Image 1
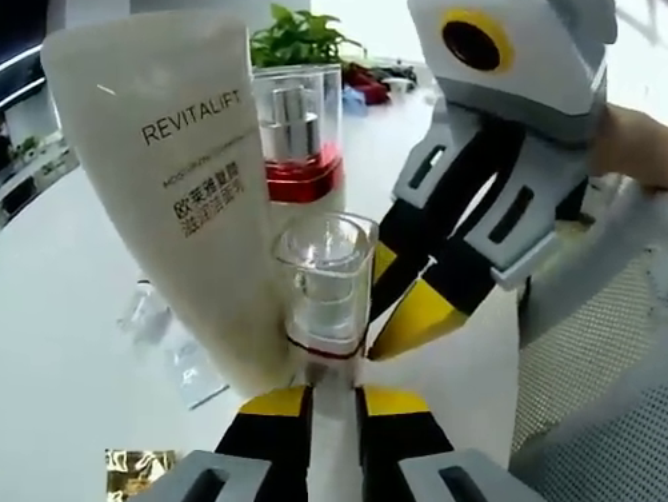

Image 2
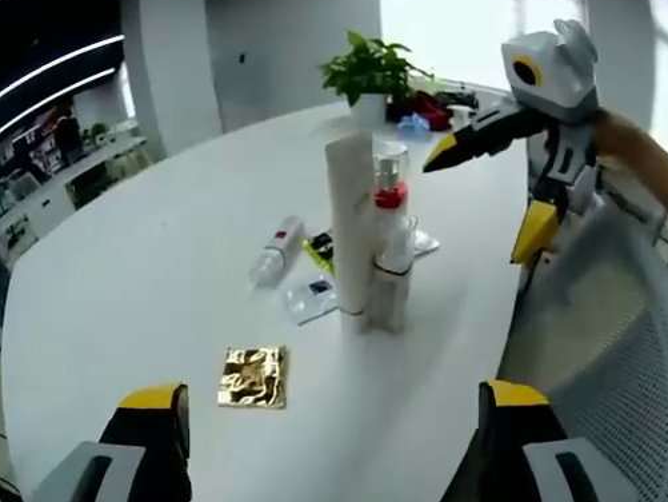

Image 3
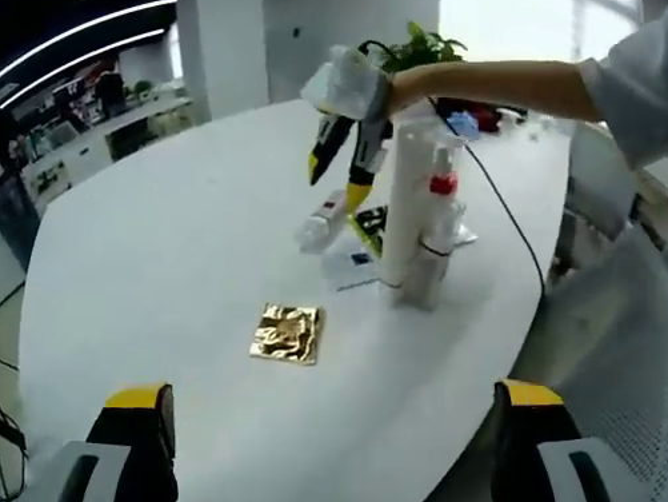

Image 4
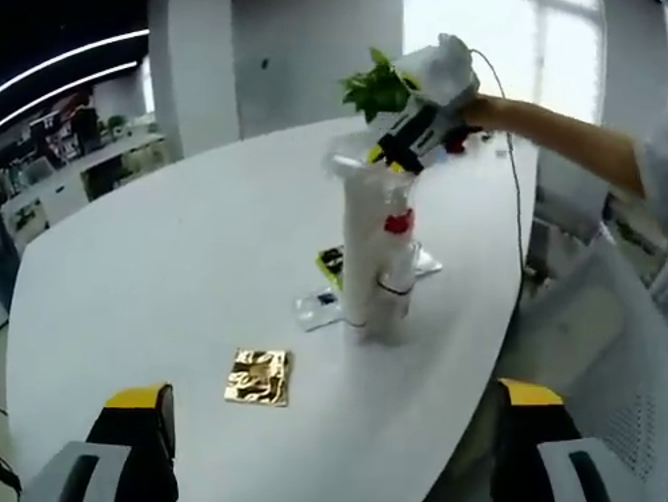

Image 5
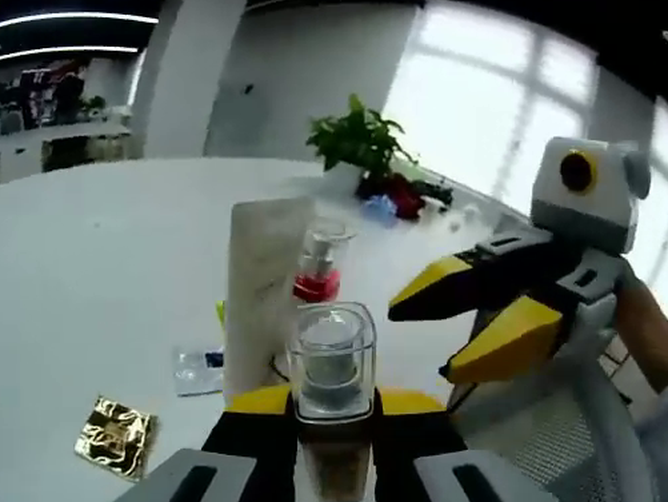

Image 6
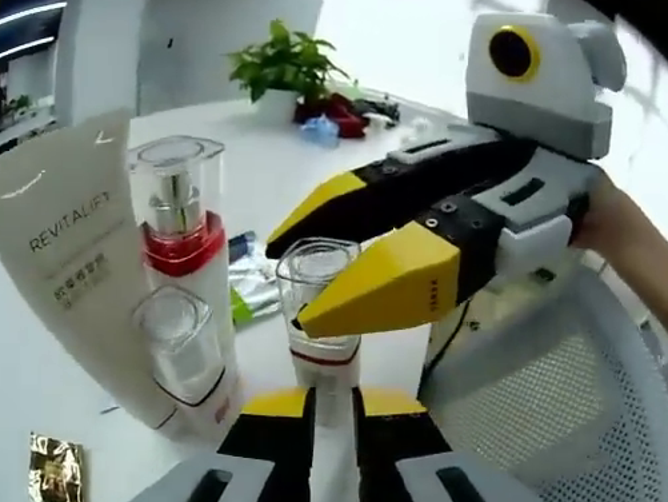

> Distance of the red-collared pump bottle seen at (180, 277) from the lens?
104 mm.
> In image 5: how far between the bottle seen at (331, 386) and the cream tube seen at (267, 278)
74 mm.
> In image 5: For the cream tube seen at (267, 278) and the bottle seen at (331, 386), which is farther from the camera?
The cream tube.
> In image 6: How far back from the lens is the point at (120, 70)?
1556 mm.
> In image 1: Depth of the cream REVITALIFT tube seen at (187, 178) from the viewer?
55 mm.
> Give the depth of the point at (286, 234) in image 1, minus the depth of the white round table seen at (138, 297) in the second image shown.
-238 mm.
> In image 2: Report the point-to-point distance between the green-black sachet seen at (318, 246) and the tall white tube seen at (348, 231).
195 mm.
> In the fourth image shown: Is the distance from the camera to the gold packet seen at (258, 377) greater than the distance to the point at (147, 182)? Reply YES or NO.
NO.
